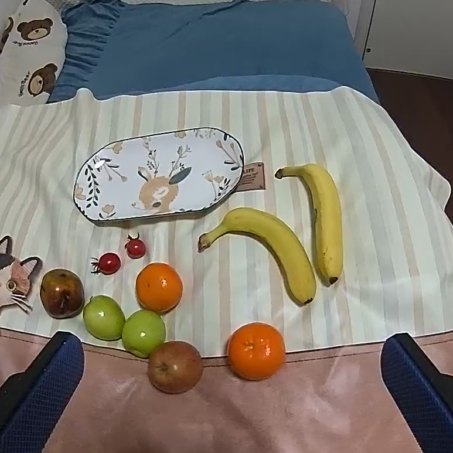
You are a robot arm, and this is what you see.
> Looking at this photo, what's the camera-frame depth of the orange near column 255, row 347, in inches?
15.7
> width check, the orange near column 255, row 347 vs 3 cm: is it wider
Yep.
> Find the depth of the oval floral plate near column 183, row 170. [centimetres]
54.8
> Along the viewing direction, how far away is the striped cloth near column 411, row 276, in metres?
0.438
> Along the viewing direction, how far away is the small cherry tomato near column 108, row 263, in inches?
18.2
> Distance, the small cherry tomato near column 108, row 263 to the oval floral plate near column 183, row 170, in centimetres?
18.2
